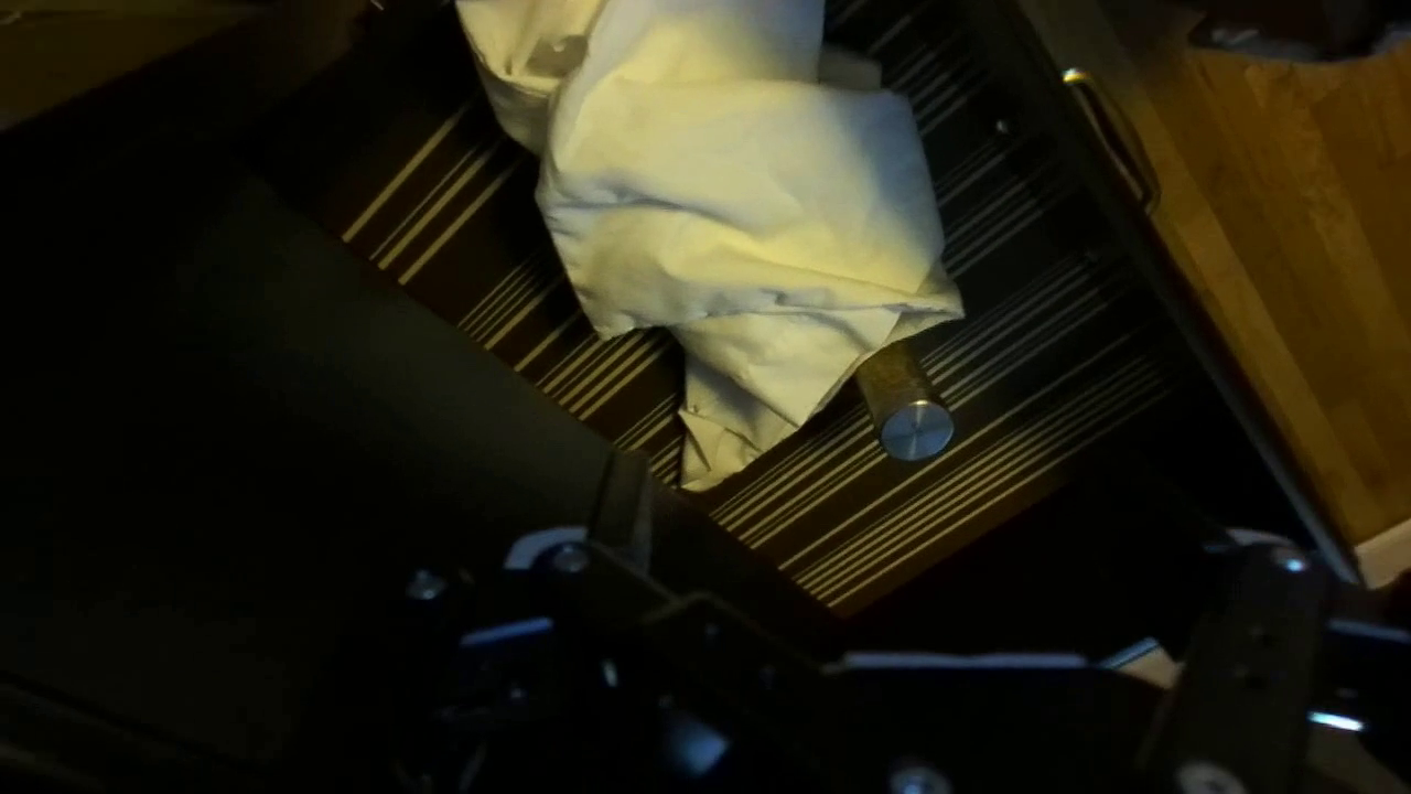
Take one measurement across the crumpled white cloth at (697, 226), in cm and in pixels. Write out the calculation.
True size ~ 20.2 cm
Endpoints: (569, 283), (916, 129)
Size in the image = sqrt((916 - 569)**2 + (283 - 129)**2) = 380 px
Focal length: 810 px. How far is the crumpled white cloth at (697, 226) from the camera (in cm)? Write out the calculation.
Distance from the camera = focal length * true size / size in the image = 810 * 20.2 / 380 = 43.1 cm
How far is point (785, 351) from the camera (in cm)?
45.8
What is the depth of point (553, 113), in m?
0.351
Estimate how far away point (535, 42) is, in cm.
35.1
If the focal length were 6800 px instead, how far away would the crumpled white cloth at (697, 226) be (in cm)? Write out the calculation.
Distance from the camera = focal length * true size / size in the image = 6800 * 20.2 / 380 = 361.5 cm
